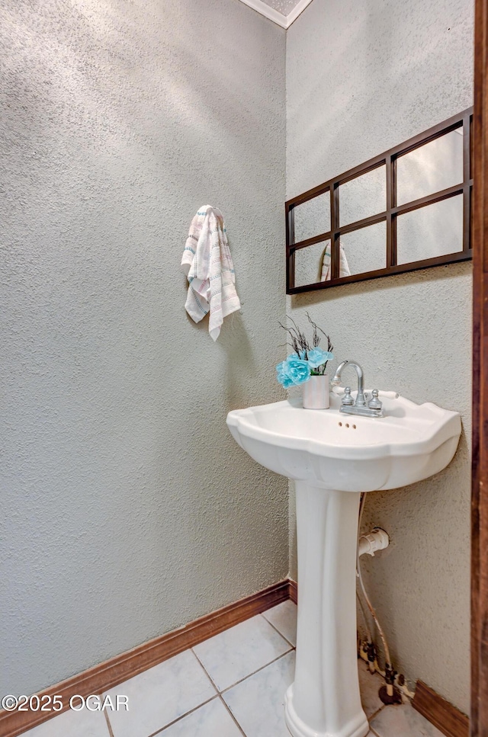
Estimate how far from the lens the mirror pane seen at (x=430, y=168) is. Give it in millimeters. Around 1014 mm.
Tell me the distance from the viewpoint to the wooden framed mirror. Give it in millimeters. Around 1102 mm.
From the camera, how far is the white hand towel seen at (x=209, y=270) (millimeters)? Around 1225 mm.
